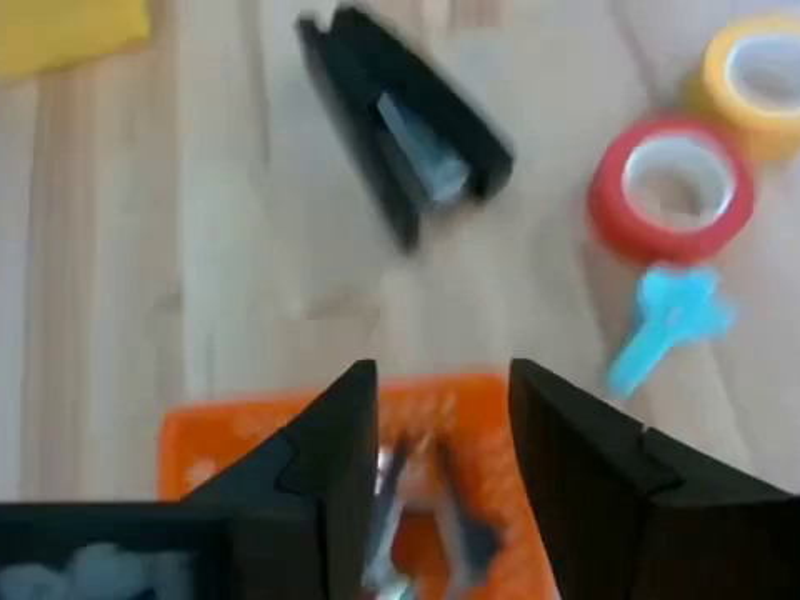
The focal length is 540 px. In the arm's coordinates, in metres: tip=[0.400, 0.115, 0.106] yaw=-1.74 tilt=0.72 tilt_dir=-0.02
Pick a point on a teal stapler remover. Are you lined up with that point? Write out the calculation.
Teal stapler remover: at (670, 327)
Where the gripper would land if lowered vertically: (468, 437)
Offset right in the image ≈ 0.074 m
Offset up in the image ≈ 0.039 m
Image right, in the arm's axes = (cos(yaw), sin(yaw)) = (cos(-1.74), sin(-1.74)) = (-0.168, -0.986)
Image up, in the arm's axes = (-sin(yaw), cos(yaw)) = (0.986, -0.168)
Move = offset right · image right + offset up · image up = 0.074 · (-0.168, -0.986) + 0.039 · (0.986, -0.168) = (0.026, -0.080) m
Target = tip + move = (0.400, 0.115) + (0.026, -0.080) = (0.426, 0.035) m
Length of the move = √(0.026² + (-0.080)²) = 0.084 m
Lined up (within 0.02 m)? 0.084 ≥ 0.02, so no
